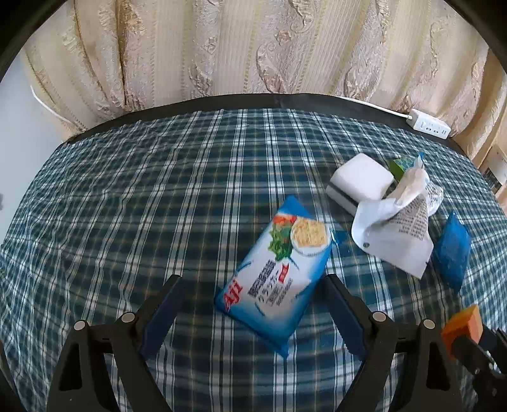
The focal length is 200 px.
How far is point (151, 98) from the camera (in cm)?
28.9
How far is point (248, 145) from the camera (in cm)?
21.5
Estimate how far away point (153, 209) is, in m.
0.163
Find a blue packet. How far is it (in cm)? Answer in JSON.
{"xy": [268, 292], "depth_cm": 10.3}
